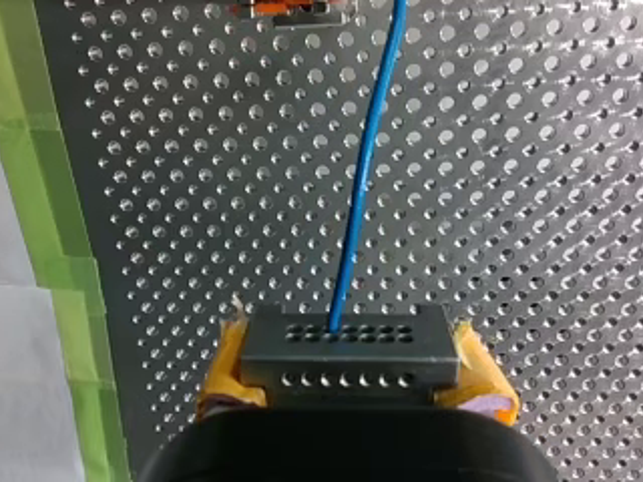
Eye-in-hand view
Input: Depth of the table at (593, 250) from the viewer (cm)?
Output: About 38.9 centimetres.
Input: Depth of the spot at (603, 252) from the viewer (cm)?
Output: About 39.3 centimetres.
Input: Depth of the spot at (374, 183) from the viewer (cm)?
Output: About 39.5 centimetres.
